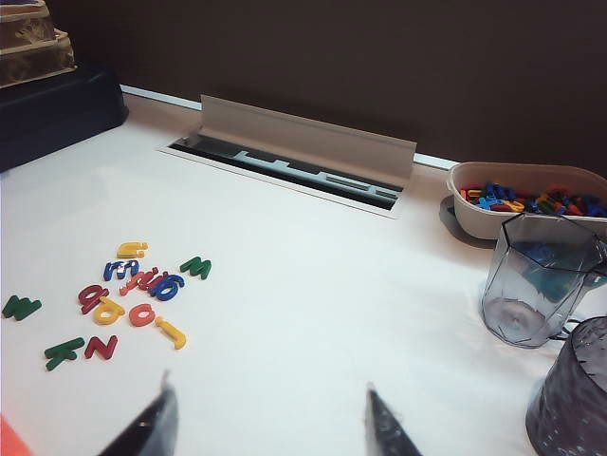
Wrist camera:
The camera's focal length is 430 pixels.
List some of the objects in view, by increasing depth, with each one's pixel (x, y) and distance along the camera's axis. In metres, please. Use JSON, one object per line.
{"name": "dark mesh cup", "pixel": [567, 416], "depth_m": 0.286}
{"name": "clear plastic cup", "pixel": [542, 267], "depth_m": 0.335}
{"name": "red plastic letter", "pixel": [95, 344], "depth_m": 0.387}
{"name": "yellow plastic letter", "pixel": [179, 339], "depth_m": 0.392}
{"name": "red plastic letter", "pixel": [135, 313], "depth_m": 0.415}
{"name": "yellow plastic letter", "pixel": [108, 311], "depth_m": 0.420}
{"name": "red plastic letter", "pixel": [89, 297], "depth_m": 0.431}
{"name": "red plastic letter", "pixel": [143, 284], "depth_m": 0.447}
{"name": "red plastic letter", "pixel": [132, 283], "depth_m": 0.448}
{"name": "beige plastic container", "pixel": [478, 222], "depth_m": 0.479}
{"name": "yellow plastic letter", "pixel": [127, 250], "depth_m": 0.488}
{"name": "yellow plastic letter", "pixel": [516, 206], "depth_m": 0.510}
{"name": "black case", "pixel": [38, 119], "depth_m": 0.630}

